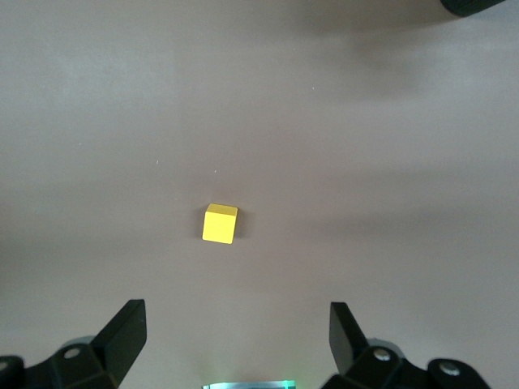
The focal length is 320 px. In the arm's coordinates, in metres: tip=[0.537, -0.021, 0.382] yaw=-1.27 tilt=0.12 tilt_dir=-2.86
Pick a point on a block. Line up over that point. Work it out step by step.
Block: pixel (220, 216)
Spot straight below the gripper: (253, 178)
Offset right in the picture ≈ -0.051 m
Offset up in the picture ≈ -0.052 m
Picture right, in the arm's axes = (cos(yaw), sin(yaw)) = (cos(-1.27), sin(-1.27)) = (0.296, -0.955)
Picture up, in the arm's axes = (-sin(yaw), cos(yaw)) = (0.955, 0.296)
Move = offset right × picture right + offset up × picture up = -0.051 × (0.296, -0.955) + (-0.052) × (0.955, 0.296) = (-0.065, 0.033) m
Goal = tip + move = (0.537, -0.021) + (-0.065, 0.033) = (0.472, 0.012) m
Distance to move = √((-0.065)² + 0.033²) = 0.073 m
Lined up to begin with (within 0.02 m)? 0.073 ≥ 0.02, so no
